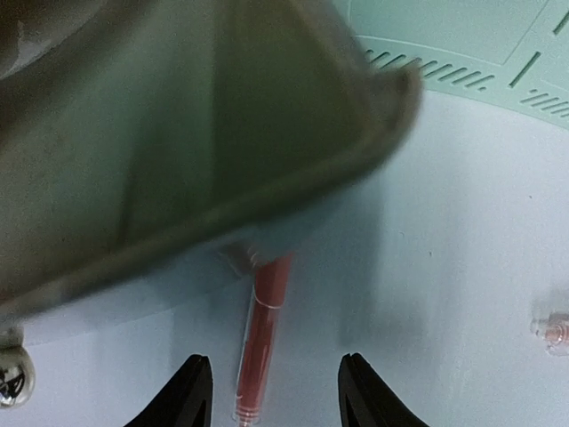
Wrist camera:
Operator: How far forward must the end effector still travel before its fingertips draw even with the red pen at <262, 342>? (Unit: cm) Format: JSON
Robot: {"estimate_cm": 1.2}
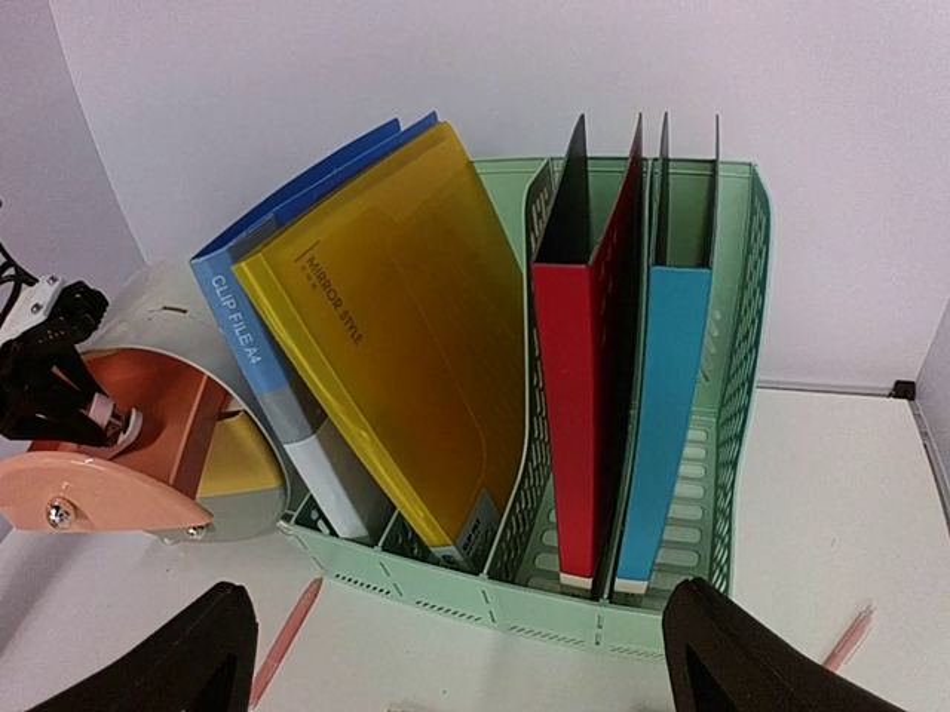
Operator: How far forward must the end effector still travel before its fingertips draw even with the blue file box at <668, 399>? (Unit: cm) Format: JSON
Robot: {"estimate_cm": 9.6}
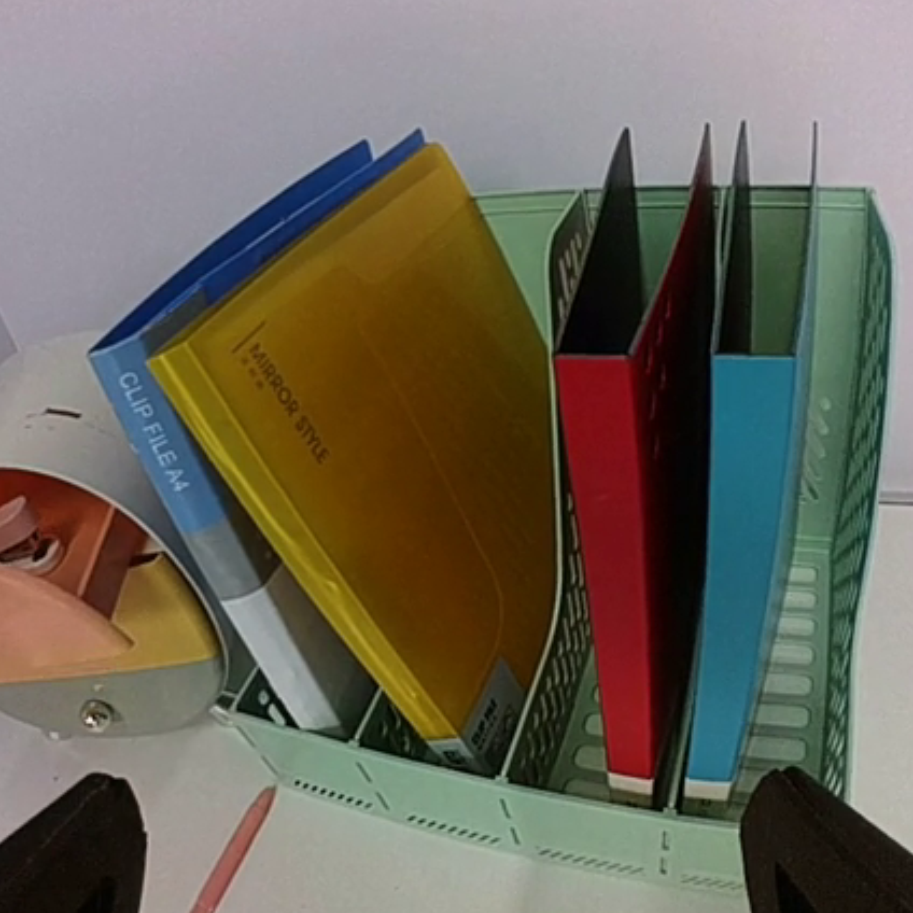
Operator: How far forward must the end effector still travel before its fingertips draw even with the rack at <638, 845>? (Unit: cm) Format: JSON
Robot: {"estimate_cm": 13.4}
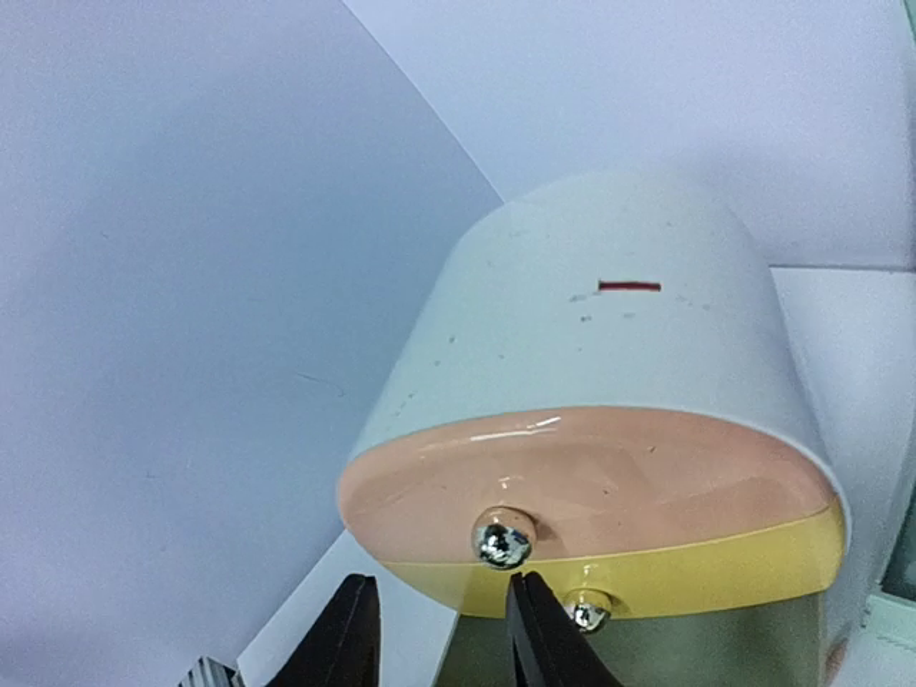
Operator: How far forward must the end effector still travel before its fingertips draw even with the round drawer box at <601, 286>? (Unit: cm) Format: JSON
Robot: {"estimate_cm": 9.4}
